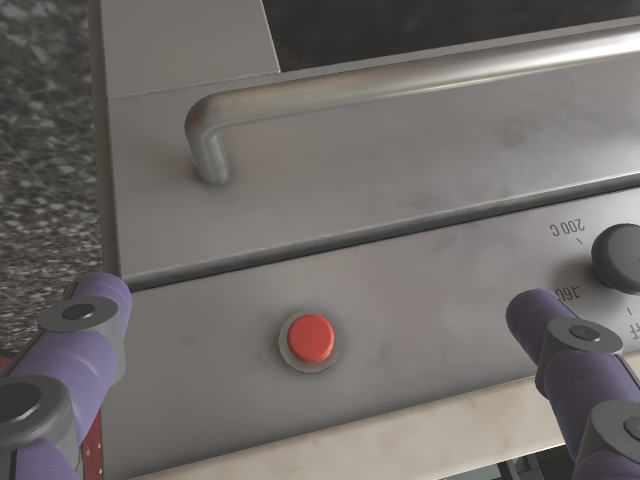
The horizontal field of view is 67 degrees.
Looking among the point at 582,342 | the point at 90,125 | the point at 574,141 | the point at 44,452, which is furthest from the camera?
the point at 90,125

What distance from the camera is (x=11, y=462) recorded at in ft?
0.227

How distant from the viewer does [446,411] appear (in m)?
0.211

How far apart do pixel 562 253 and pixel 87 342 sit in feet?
0.775

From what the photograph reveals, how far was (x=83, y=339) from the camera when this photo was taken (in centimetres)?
10.3

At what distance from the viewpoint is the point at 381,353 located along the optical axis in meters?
0.232

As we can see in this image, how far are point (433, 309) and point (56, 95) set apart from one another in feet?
3.365

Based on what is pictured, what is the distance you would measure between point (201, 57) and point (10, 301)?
1887 mm

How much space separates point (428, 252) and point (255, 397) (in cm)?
11.4

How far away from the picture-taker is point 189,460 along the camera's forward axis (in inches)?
8.29

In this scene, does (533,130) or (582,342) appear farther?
(533,130)

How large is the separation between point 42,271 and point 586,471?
1.870 m

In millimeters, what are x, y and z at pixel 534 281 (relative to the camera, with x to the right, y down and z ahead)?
(111, 21, 250)

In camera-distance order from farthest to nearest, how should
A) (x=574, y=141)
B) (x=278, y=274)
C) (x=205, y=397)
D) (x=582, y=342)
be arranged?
1. (x=574, y=141)
2. (x=278, y=274)
3. (x=205, y=397)
4. (x=582, y=342)

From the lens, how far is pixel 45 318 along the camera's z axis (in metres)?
0.110

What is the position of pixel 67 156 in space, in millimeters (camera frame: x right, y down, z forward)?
(-612, -202, 1176)

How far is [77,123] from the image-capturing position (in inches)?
42.81

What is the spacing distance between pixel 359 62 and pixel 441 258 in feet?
0.443

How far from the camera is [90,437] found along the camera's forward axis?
2827 millimetres

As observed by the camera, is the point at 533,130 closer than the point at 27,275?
Yes

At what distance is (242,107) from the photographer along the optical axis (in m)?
0.215

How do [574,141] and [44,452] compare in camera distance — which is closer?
[44,452]

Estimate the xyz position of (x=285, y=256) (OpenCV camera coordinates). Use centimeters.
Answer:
(-1.9, 0.9, 26.1)
